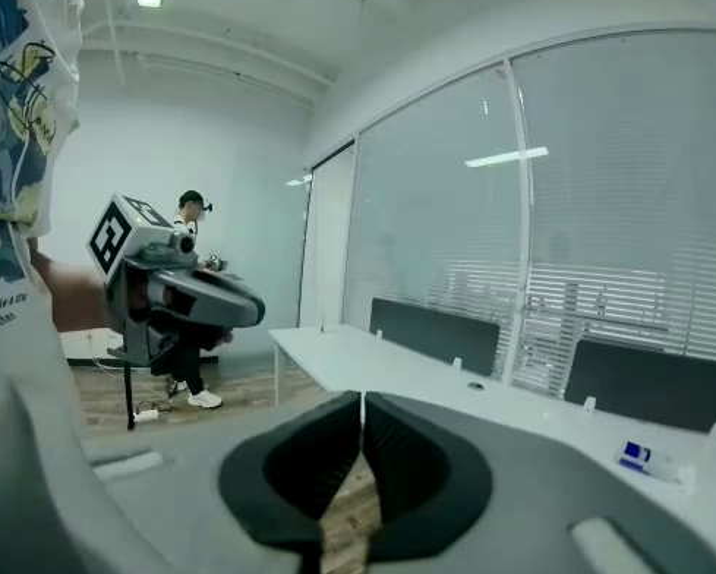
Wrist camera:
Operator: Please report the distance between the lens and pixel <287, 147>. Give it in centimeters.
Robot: 230 cm
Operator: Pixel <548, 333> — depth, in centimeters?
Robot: 66 cm
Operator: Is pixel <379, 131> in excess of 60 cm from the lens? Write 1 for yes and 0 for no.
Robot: 1
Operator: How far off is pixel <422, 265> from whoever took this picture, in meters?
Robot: 1.13 m
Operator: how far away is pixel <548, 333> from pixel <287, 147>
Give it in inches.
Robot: 114 in
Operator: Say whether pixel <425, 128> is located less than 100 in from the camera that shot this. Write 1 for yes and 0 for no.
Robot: 1
